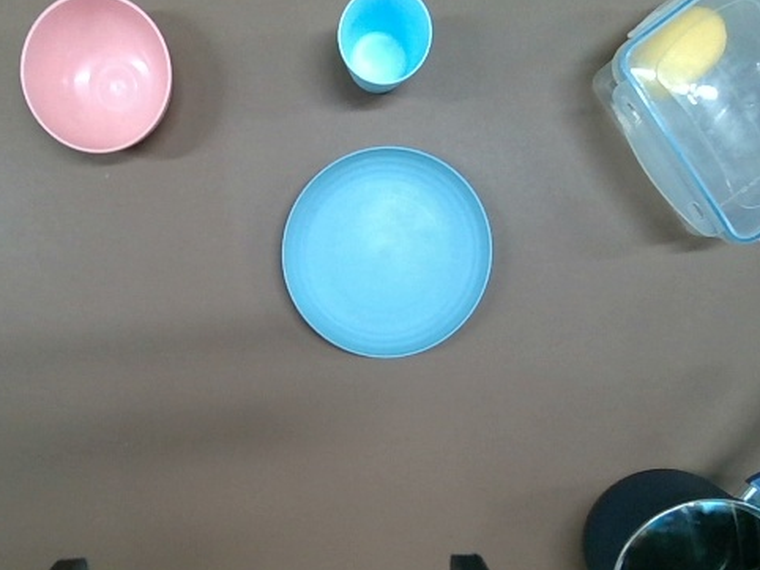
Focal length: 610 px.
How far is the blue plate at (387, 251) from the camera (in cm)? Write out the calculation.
Actual size ≈ 20.1 cm
Opposite edges: (387, 147), (387, 357)
Size in pixels = 357 − 147 = 210 px
Depth = focal length × actual size / size in pixels = 610 × 20.1 / 210 = 58.4 cm
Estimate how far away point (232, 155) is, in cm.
59.2
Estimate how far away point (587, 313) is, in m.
0.60
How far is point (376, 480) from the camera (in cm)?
63.8
